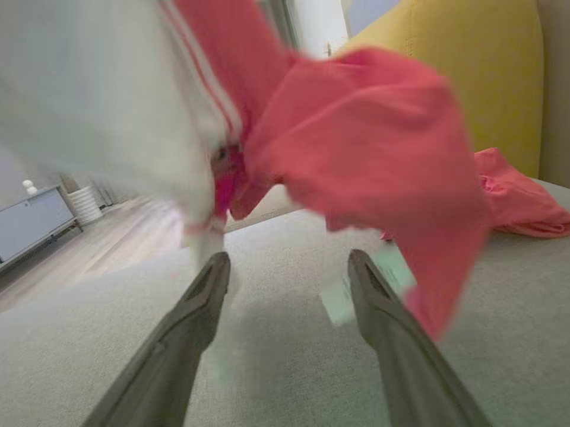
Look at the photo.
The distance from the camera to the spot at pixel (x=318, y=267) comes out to 12.4 inches.
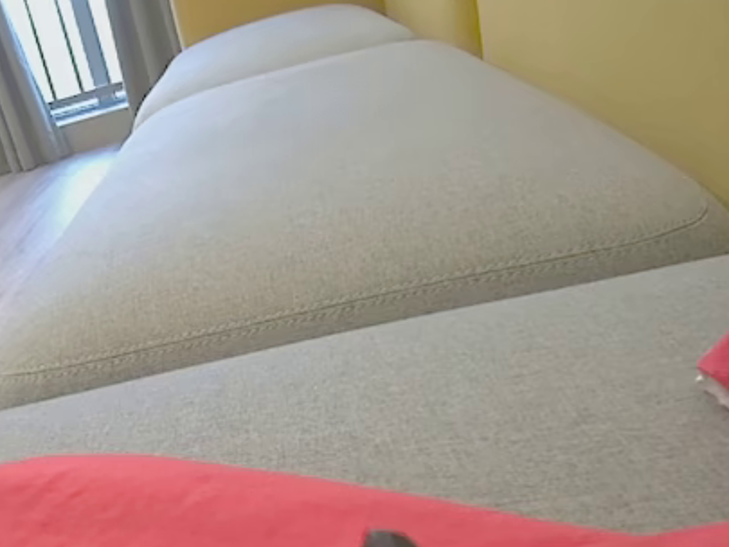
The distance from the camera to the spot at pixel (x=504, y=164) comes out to 29.0 inches.
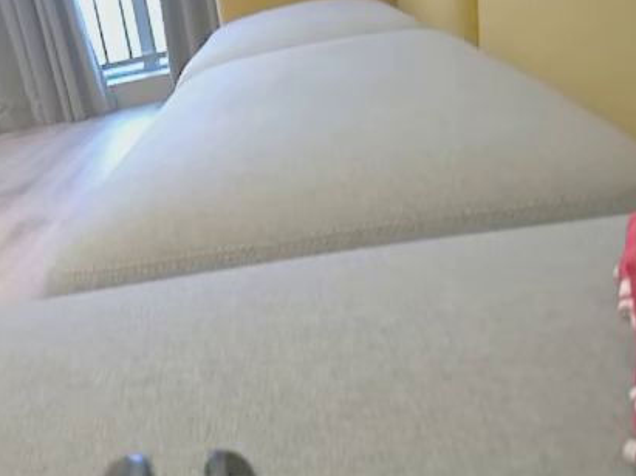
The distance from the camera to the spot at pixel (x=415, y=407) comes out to 11.0 inches.
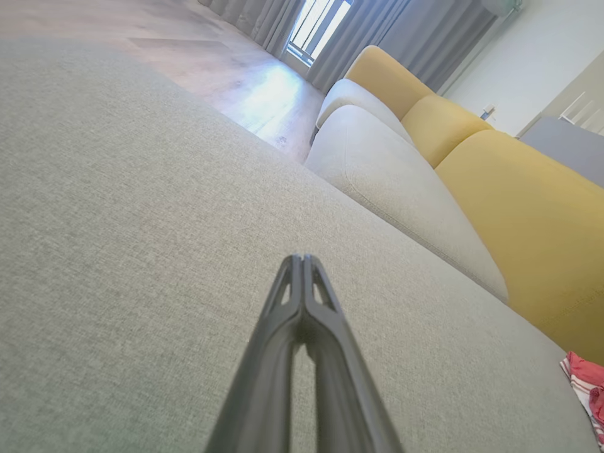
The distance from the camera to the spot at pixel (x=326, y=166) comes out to 31.4 inches.
